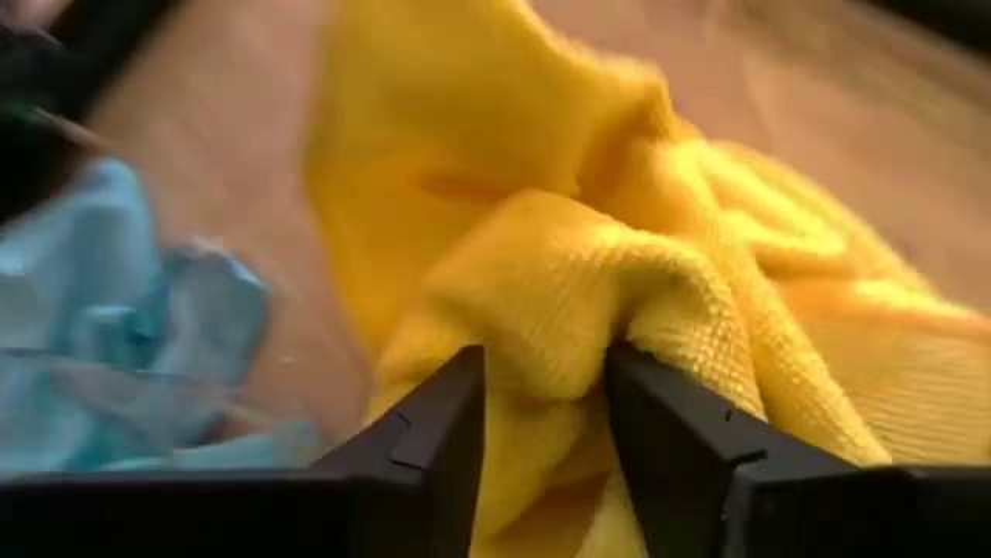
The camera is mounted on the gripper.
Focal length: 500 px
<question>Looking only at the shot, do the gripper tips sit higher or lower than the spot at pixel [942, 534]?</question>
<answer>The gripper tips are higher in the shot.</answer>
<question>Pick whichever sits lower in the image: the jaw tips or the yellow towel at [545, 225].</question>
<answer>The jaw tips are lower in the image.</answer>
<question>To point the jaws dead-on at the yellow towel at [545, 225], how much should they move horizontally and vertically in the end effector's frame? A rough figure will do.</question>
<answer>Shift it 0.00m left and 0.03m up.</answer>
